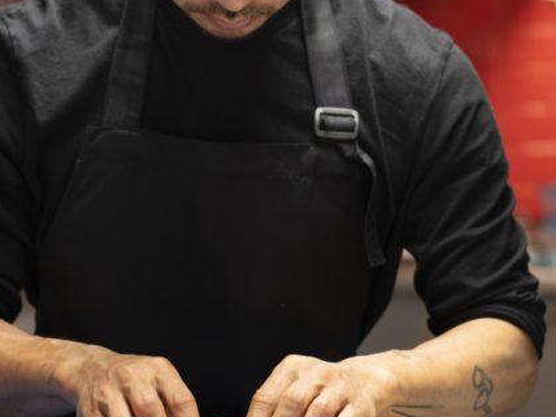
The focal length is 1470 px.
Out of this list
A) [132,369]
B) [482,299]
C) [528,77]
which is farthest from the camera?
[528,77]

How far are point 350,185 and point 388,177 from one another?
0.17ft

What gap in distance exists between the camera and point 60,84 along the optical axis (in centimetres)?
192

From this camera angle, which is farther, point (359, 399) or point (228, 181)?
point (228, 181)

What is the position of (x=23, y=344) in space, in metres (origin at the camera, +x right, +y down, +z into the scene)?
(-0.30, 0.16, 1.77)

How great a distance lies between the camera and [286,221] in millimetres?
1915

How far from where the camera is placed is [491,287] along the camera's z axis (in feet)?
6.22

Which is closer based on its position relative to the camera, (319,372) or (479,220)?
(319,372)

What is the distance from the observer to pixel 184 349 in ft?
6.37

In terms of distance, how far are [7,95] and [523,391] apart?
77 centimetres

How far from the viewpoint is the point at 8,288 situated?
1928 mm

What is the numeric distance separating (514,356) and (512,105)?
3.31 m

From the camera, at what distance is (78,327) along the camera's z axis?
1968mm

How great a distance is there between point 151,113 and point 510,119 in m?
3.31

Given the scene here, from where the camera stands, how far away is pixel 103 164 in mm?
1899

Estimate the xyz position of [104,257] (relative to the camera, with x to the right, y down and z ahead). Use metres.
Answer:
(-0.23, 0.06, 1.93)

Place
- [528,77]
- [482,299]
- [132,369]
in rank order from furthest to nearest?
[528,77]
[482,299]
[132,369]

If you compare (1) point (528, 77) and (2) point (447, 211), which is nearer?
(2) point (447, 211)

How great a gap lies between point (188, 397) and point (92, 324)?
1.44 ft

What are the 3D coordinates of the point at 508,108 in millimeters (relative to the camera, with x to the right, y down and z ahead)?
(801, -347, 5096)

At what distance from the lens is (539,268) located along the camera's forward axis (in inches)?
174

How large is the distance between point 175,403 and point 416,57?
653 millimetres

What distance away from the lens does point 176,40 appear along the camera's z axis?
1.95m
